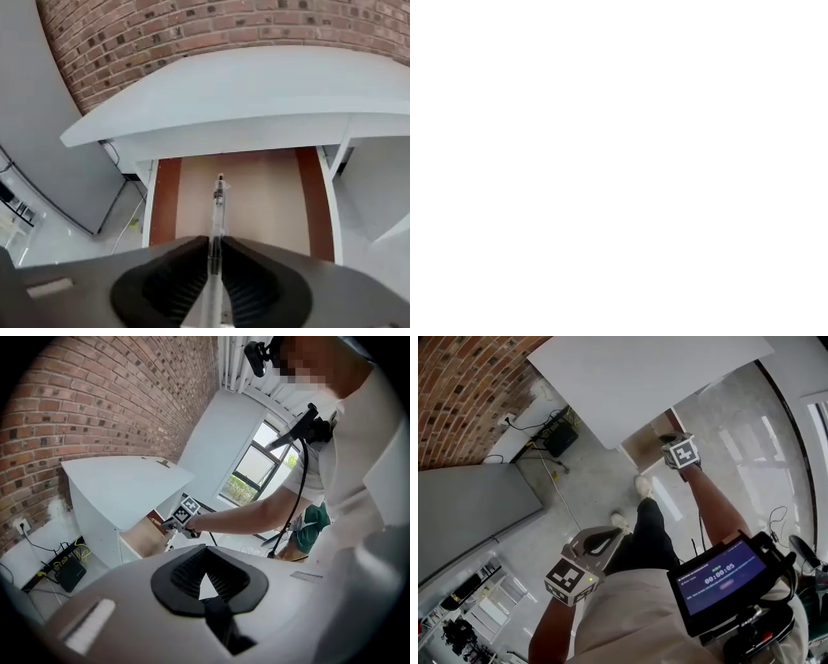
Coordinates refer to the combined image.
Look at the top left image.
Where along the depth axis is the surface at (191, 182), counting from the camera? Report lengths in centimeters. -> 37.0 centimeters
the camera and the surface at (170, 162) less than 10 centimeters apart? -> no
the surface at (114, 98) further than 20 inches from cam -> no
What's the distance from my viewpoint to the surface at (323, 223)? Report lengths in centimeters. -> 19.7 centimeters
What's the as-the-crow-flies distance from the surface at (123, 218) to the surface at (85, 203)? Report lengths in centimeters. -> 26.9 centimeters
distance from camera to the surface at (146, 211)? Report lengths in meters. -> 0.252 meters
